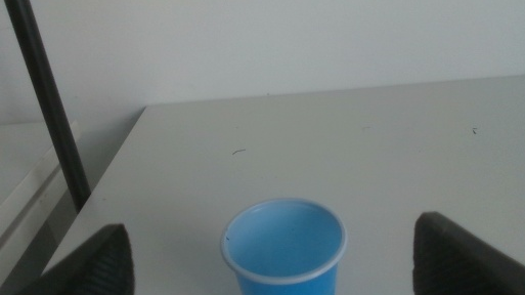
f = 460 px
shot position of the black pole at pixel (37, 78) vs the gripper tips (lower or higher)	Higher.
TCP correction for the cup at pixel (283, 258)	1.2 cm to the right / 12.9 cm down.
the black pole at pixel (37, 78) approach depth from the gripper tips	34.1 cm.
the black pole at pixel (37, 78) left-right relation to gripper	Left.
